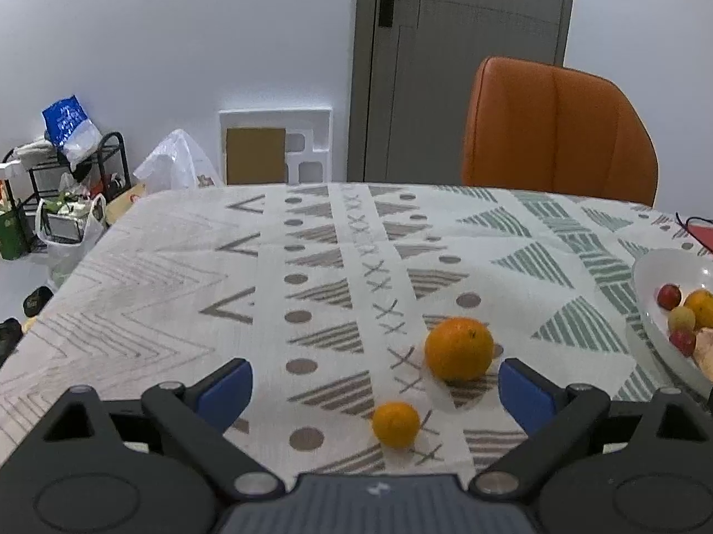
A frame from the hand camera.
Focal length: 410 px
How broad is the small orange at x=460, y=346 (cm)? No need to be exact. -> 4 centimetres.
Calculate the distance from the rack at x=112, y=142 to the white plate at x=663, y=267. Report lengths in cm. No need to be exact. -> 186 centimetres.
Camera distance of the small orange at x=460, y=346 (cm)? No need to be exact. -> 23 centimetres.
